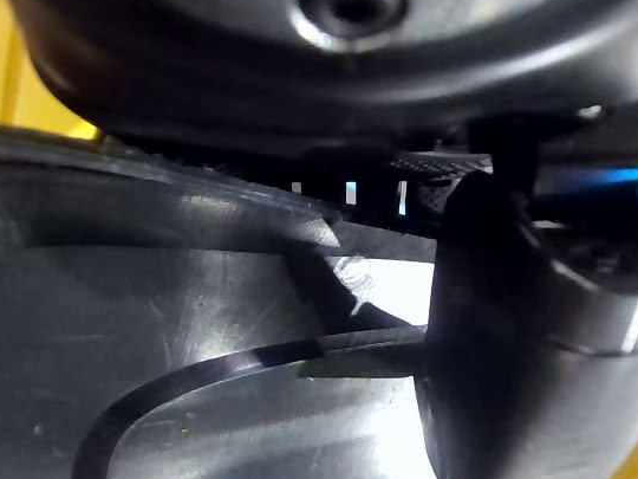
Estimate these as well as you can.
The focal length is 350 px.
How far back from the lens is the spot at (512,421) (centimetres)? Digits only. 5.9
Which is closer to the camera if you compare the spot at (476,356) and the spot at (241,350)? spot at (476,356)
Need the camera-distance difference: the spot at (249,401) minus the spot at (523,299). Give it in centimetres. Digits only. 7.2
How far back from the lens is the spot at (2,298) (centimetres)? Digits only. 8.4
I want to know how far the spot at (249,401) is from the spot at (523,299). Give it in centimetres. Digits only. 10.2
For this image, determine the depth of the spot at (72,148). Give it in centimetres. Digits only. 6.5
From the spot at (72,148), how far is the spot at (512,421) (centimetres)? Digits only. 9.0
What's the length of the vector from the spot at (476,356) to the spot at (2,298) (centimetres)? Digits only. 10.2
